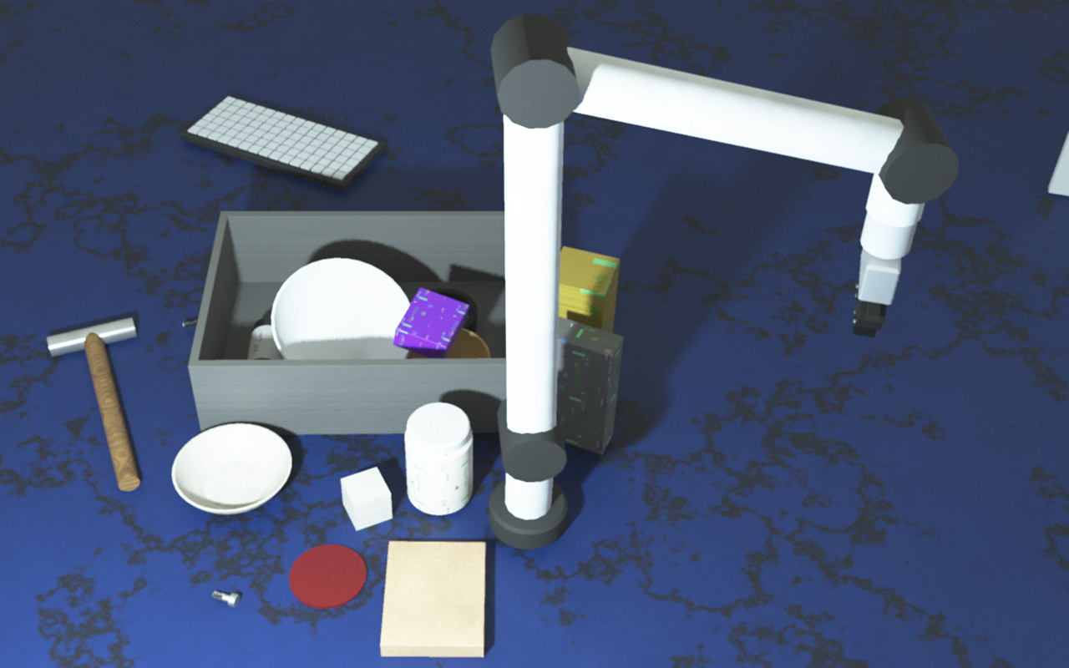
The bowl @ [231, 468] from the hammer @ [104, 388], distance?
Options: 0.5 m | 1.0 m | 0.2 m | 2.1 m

0.2 m

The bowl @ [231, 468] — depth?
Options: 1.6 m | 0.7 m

1.6 m

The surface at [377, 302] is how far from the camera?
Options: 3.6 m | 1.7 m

1.7 m

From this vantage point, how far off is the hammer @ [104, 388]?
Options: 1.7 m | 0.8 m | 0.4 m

1.7 m

